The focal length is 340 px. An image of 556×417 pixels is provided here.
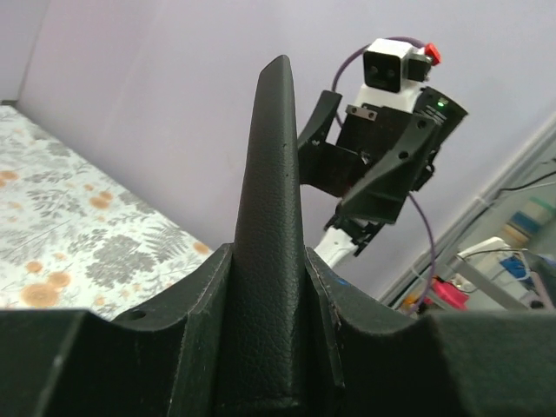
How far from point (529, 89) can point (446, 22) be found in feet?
0.690

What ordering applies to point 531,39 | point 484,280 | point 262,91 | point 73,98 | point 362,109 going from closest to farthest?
point 262,91 → point 362,109 → point 531,39 → point 484,280 → point 73,98

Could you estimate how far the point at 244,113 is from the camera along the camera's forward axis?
756 millimetres

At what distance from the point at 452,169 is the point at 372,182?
0.535 m

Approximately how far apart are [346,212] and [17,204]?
0.580 m

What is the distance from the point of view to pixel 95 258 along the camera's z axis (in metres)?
0.583

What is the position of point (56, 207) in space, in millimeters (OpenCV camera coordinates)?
(-400, -8, 626)

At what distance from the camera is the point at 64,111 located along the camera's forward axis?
83.8 centimetres

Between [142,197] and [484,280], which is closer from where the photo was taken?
[484,280]

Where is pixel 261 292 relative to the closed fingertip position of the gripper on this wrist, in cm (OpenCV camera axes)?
(-0.2, 0.6, -4.8)

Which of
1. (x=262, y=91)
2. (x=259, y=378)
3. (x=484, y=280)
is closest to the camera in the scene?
(x=259, y=378)

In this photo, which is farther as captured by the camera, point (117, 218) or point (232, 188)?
point (232, 188)

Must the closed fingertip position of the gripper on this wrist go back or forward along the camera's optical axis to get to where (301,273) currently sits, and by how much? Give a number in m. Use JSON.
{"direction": "back", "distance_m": 0.042}

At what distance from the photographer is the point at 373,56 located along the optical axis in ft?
1.045

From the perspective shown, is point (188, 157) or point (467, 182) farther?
point (188, 157)

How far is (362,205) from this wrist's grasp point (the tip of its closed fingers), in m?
0.158

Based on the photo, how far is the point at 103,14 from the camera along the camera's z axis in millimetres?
755

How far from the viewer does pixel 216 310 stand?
3.05 inches

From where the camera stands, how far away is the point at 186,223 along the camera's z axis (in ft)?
2.799

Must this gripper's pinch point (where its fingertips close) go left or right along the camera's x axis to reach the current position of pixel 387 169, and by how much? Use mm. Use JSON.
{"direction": "right", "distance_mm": 98}

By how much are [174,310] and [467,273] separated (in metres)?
0.817

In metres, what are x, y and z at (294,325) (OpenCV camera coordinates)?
(0.007, 0.031, 0.094)

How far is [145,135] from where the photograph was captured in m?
0.814

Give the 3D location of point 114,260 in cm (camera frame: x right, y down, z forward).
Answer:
(-28.0, 8.6, 60.4)

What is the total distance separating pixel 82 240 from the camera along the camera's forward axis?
0.599 m

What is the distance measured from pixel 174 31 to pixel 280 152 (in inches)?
28.56

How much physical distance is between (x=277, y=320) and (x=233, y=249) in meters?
0.037
